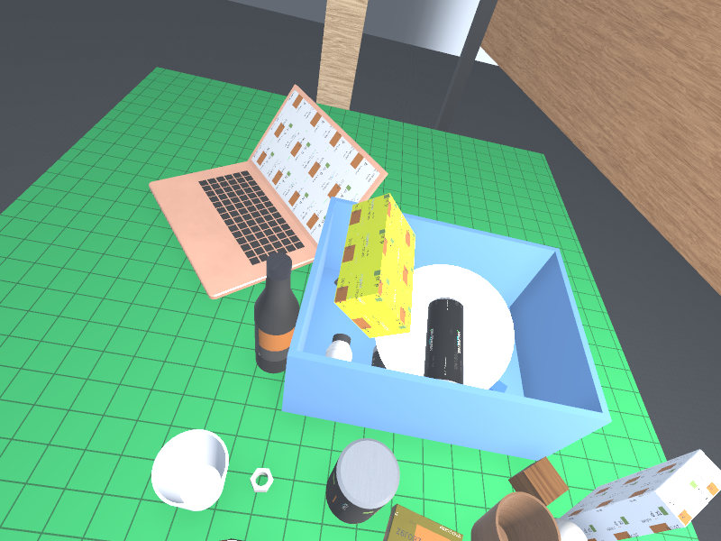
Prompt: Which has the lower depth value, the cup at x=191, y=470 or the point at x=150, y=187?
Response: That's the cup at x=191, y=470.

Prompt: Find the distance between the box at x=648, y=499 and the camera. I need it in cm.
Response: Depth: 42.5 cm.

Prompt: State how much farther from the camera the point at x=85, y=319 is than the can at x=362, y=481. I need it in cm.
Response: That's about 17.6 cm.

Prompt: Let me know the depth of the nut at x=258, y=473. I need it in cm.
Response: Looks like 51.3 cm.

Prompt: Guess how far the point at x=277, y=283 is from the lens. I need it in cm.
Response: I'd say 47.2 cm.

